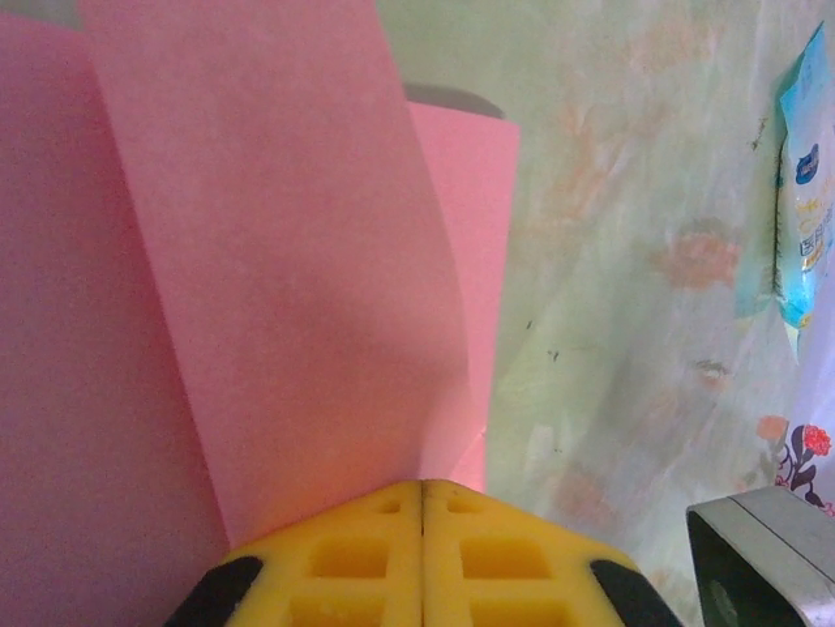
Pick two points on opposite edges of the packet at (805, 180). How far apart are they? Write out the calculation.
Real span ≈ 17.7 cm
Edge pixels: (800, 341), (811, 38)
Span in pixels = sqrt((811 - 800)^2 + (341 - 38)^2) = 303 px
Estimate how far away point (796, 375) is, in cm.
48.6
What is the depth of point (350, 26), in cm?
6.8
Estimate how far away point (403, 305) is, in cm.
8.1
